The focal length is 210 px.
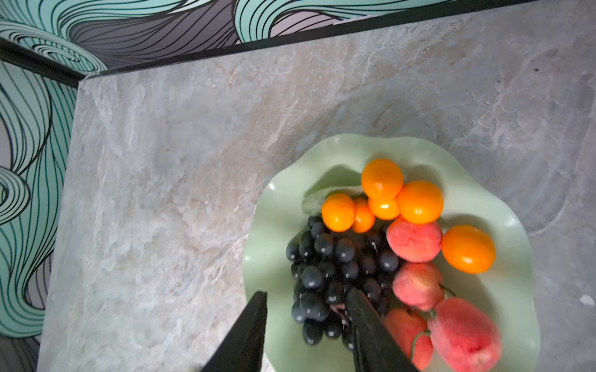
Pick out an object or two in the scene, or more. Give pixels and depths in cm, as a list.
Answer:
- bowl (277, 206): 21.2 cm

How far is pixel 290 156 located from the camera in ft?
0.888

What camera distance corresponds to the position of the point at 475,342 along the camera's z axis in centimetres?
13.3

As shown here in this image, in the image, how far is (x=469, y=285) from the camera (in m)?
0.163

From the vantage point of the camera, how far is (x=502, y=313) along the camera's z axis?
0.144 metres

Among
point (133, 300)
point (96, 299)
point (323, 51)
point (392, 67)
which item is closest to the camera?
point (392, 67)

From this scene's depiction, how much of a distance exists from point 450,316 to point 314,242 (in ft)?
0.384

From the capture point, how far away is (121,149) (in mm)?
387

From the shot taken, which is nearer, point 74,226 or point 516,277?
point 516,277

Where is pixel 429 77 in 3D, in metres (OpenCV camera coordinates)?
(0.131, -0.106, 0.224)

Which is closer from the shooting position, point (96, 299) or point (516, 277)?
point (516, 277)

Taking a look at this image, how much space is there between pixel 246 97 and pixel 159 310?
0.332 metres

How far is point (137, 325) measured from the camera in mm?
336

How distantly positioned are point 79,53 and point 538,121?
71.1 centimetres

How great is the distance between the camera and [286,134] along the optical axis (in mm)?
275

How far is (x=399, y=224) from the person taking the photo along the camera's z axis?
18.2cm

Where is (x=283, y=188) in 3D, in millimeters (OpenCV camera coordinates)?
(-22, 5, 208)

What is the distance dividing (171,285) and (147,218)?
113 mm
